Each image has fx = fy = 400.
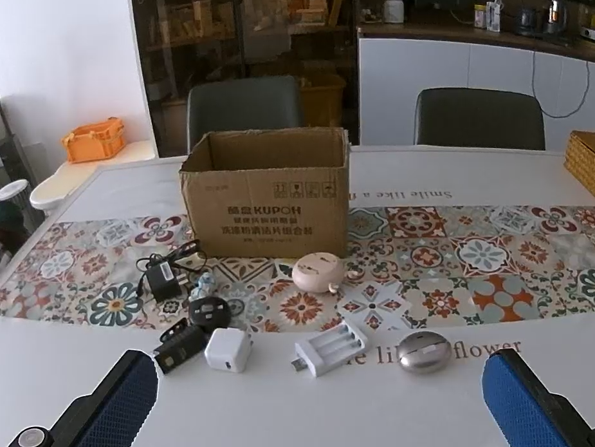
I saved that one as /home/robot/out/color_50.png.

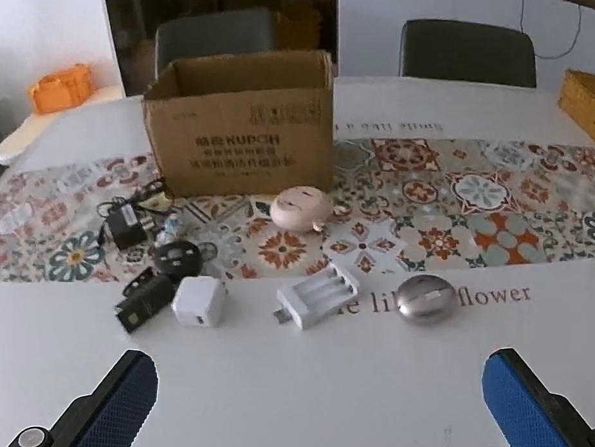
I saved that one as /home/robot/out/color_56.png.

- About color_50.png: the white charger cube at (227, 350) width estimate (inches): 1.9
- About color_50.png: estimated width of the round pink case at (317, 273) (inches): 2.7
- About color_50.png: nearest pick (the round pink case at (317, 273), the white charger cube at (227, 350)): white charger cube
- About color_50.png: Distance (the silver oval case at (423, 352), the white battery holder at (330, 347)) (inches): 4.3
